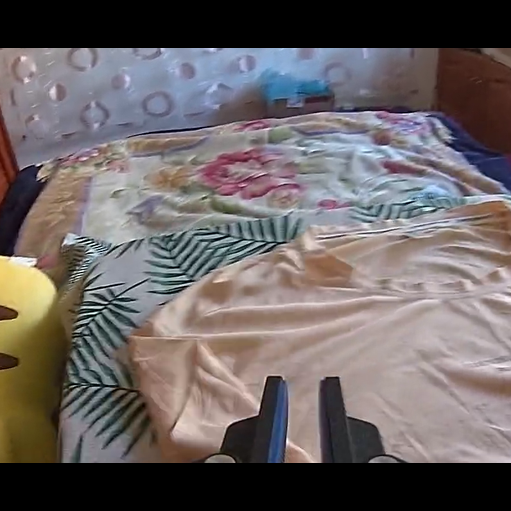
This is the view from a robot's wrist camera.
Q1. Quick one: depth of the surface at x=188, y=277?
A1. 1.1 feet

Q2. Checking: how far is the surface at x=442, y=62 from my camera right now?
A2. 6.1 feet

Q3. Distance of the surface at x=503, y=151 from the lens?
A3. 5.2 feet

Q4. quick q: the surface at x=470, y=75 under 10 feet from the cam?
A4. Yes

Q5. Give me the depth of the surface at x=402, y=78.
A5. 6.3 feet

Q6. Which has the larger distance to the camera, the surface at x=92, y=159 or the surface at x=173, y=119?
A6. The surface at x=173, y=119

